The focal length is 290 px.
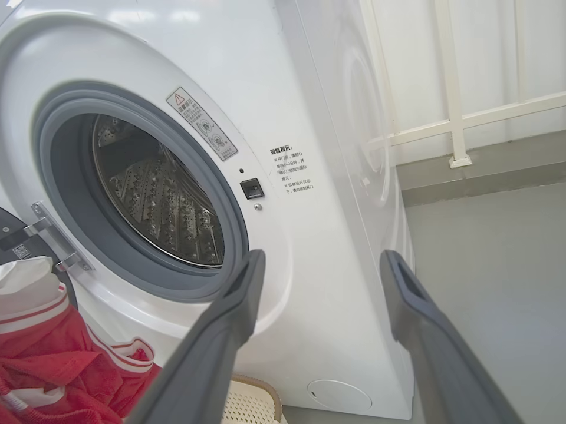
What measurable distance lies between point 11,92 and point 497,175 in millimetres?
1096

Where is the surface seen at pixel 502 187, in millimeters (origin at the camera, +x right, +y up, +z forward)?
(694, 77, 843)

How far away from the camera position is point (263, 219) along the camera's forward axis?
12.81 inches

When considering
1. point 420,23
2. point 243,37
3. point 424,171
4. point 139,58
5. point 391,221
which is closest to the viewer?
point 243,37

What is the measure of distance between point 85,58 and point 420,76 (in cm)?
87.4

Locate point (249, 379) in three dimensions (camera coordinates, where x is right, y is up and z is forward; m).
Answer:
(-0.056, -0.280, 0.485)

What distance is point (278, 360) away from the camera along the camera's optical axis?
1.446ft

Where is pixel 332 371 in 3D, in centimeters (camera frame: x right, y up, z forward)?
(7.1, -23.0, 40.7)

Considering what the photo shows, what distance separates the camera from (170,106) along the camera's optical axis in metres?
0.292

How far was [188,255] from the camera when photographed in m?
0.551

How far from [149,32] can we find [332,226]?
0.228m

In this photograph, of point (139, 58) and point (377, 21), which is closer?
point (139, 58)

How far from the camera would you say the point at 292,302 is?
0.358m

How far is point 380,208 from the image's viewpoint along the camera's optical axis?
1.355 feet

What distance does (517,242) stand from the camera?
66.4cm

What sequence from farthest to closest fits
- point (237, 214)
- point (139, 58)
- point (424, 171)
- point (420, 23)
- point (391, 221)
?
point (424, 171) > point (420, 23) > point (391, 221) > point (237, 214) > point (139, 58)

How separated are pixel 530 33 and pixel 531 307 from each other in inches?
29.94

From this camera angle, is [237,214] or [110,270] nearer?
[237,214]

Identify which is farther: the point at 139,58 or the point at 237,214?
the point at 237,214

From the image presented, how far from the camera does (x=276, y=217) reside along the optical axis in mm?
314

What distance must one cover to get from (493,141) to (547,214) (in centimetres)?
36.1

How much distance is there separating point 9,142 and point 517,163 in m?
1.182

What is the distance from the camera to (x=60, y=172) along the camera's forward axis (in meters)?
0.428
